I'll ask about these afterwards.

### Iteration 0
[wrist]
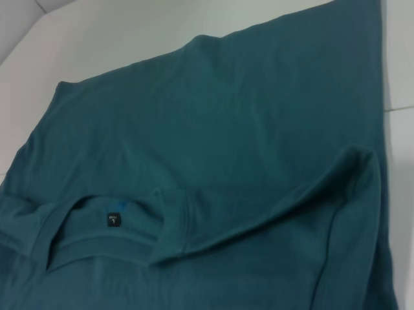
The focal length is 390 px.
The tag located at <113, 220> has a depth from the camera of 0.42 meters.
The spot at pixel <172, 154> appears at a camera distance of 0.44 meters.
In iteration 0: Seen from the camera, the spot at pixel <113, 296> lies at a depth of 0.35 meters.

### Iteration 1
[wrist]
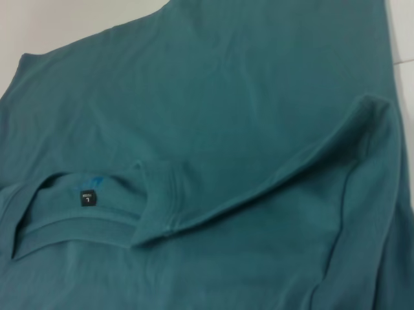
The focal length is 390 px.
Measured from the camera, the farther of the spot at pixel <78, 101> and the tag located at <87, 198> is the spot at pixel <78, 101>.
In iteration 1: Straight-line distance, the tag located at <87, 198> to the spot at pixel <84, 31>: 0.35 meters.
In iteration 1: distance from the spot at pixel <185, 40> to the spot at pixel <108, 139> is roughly 0.15 meters
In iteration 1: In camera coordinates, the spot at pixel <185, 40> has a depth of 0.47 meters.
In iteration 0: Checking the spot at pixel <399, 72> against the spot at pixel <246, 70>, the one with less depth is the spot at pixel <399, 72>.
